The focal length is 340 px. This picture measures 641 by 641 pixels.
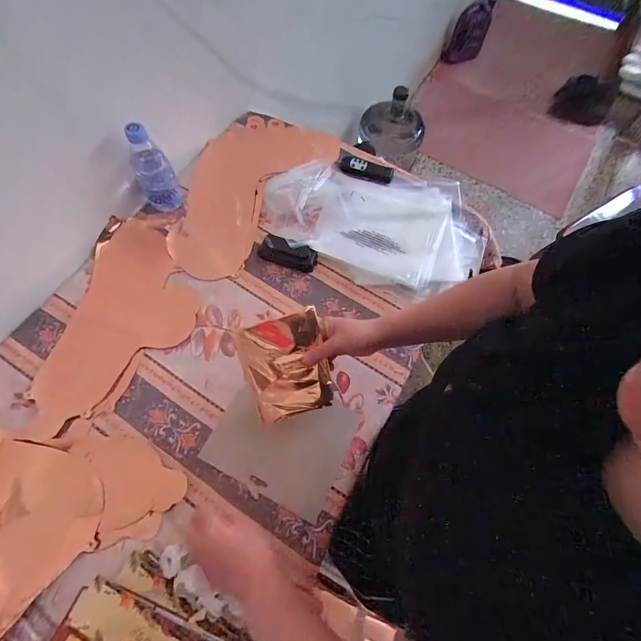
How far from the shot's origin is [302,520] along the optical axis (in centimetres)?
47.9

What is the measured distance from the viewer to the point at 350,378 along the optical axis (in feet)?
1.825

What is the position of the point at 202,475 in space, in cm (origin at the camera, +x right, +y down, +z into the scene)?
(-16.9, 22.2, 49.3)

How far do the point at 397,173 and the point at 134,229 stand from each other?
540 millimetres

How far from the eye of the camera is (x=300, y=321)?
1.591 ft

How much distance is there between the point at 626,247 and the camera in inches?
65.35

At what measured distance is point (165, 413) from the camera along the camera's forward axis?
52.4 centimetres

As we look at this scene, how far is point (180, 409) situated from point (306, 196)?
44.3 centimetres

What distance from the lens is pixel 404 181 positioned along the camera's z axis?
72.0cm

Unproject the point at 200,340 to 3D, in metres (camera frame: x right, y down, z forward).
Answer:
(-0.200, 0.034, 0.572)

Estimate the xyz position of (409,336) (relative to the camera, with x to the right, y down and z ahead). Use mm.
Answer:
(128, 23, 497)

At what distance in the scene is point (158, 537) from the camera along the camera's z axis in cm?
45.5

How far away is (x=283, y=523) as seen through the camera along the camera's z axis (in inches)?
18.78

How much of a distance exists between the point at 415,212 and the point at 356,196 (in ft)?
0.403

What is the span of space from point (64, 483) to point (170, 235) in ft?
1.374

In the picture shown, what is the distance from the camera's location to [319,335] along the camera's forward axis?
49.0 cm

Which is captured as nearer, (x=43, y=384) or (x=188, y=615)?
(x=188, y=615)

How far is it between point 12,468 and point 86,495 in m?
0.106

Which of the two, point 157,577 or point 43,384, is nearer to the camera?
point 157,577

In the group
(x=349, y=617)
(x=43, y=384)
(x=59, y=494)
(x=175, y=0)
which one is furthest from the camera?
(x=349, y=617)

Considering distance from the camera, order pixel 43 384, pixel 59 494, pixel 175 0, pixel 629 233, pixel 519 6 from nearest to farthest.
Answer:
pixel 175 0, pixel 59 494, pixel 43 384, pixel 629 233, pixel 519 6

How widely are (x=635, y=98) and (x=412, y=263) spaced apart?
204.2 centimetres

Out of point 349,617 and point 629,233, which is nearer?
point 349,617
